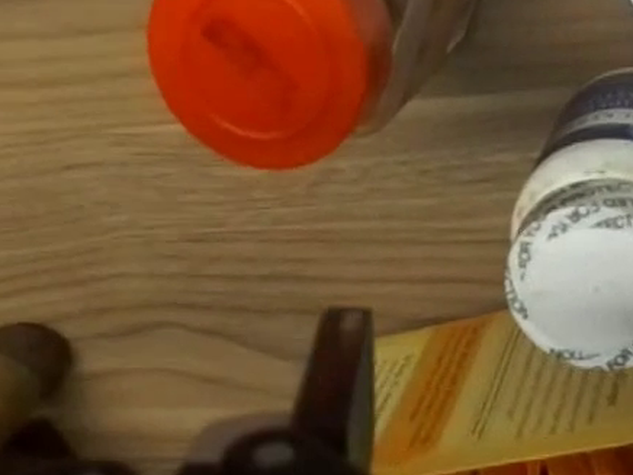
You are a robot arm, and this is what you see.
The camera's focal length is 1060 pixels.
Pixel (289, 96) lies at a distance from the lookalike bottle at (614, 206) of about 2.7 inches.
In camera coordinates, the lookalike bottle at (614, 206) has a depth of 8.1 inches.
The z-distance from the camera to pixel (44, 456) is 16.2 inches.
Taking depth into account, pixel (426, 228) and pixel (523, 420) are 3.1 inches apart.
The distance from the camera to pixel (529, 252) is 8.5 inches.
Of the pair pixel (523, 420) and pixel (331, 189), the one farther out is pixel (331, 189).
